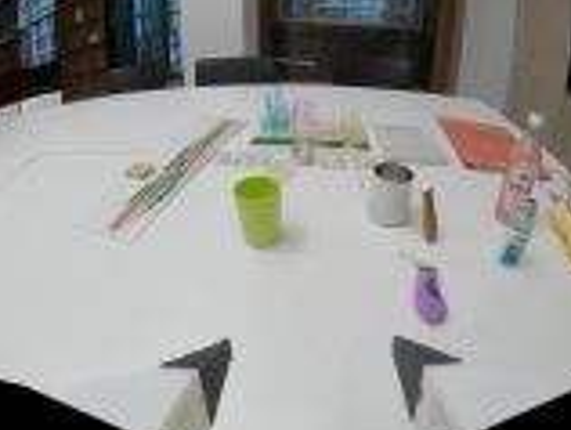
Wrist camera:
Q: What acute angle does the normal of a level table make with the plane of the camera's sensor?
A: 36°.
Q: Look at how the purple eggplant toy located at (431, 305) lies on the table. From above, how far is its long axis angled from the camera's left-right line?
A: 86°.
